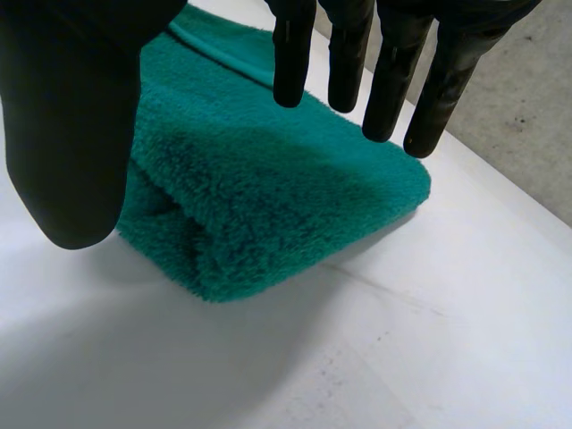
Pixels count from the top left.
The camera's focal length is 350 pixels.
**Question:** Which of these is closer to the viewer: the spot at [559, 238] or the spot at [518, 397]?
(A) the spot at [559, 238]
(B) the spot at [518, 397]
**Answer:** (B)

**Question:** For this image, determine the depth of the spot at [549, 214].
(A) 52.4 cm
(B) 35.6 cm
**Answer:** (A)

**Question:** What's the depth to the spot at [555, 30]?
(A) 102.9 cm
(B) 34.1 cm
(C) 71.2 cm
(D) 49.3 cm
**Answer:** (D)

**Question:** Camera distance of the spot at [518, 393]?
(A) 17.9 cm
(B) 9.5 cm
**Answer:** (A)

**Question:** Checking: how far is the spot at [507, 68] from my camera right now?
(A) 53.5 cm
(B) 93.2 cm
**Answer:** (A)

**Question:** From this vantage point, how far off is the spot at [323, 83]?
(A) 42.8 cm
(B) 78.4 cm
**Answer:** (A)

